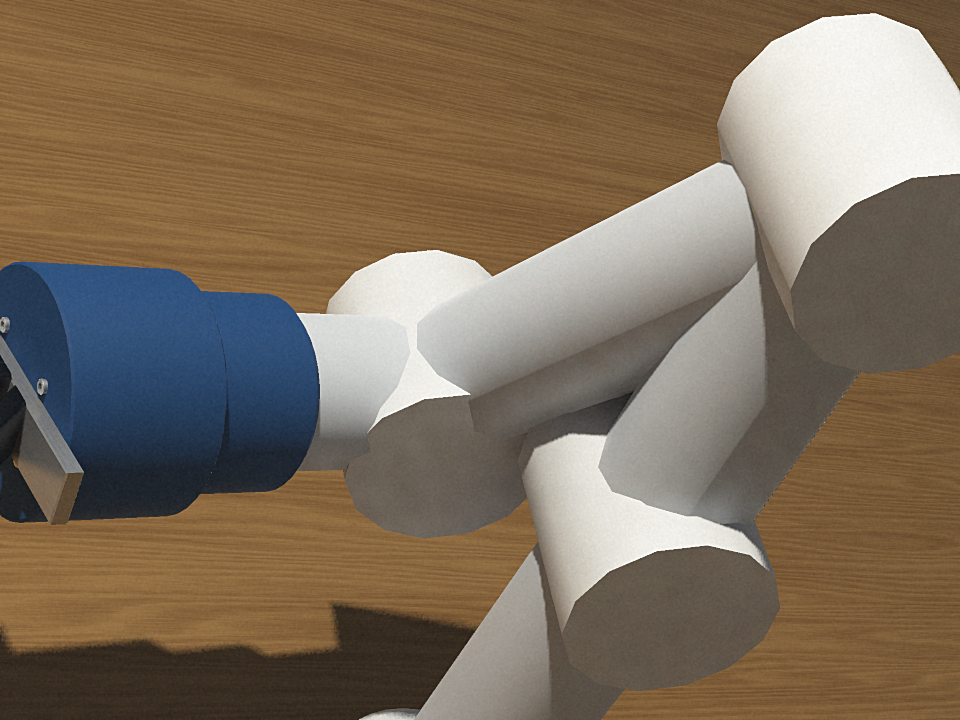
(1) Camera distance of pixel (582, 598)? Report lengths in cm.
Solution: 58.7 cm
(2) How far is pixel (448, 585) from me, looking through this camera? Report lengths in cm.
Solution: 86.8 cm
(3) Estimate depth: pixel (493, 645). Report lengths in cm.
Solution: 65.2 cm
(4) Calculate the distance from pixel (459, 507) to pixel (857, 572). Report lengths in cm.
Solution: 42.0 cm
(5) For this image, determine the depth of pixel (954, 76). Report lengths in cm.
Solution: 167.1 cm
(6) what depth is pixel (469, 341) at
Report lengths in cm.
Solution: 63.1 cm
